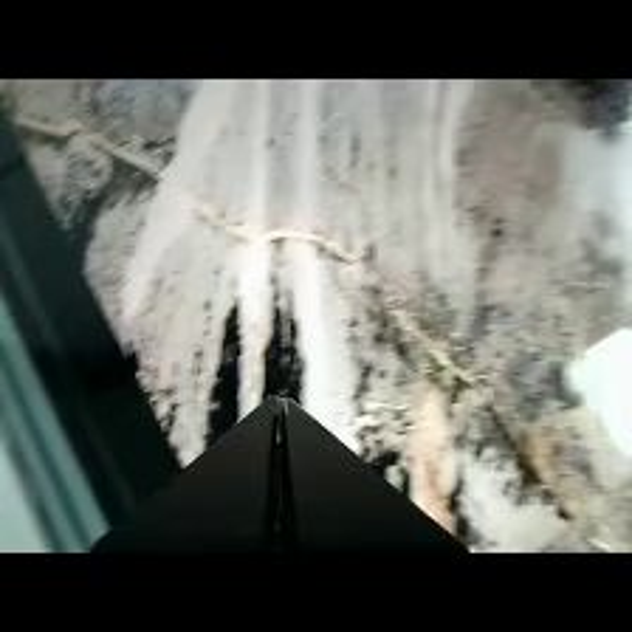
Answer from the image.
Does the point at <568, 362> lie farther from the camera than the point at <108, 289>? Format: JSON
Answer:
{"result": false}
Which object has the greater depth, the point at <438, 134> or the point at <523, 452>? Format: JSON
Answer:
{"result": "point at <438, 134>"}
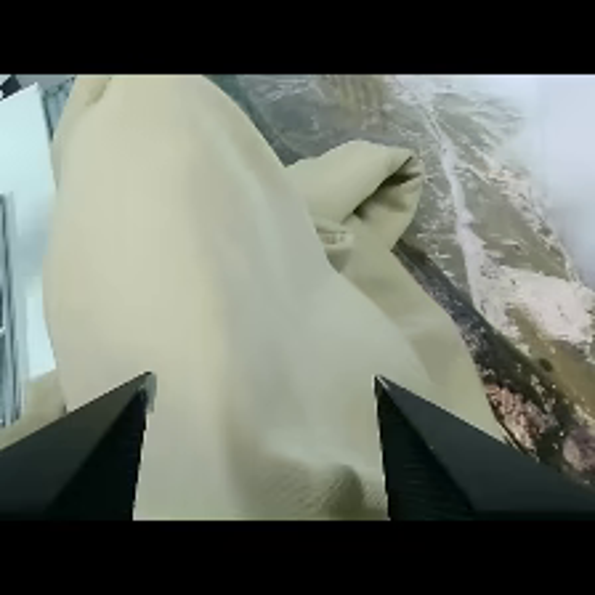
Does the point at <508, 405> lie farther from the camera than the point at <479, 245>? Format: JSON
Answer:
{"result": false}
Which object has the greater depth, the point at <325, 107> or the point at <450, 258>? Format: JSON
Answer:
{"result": "point at <325, 107>"}
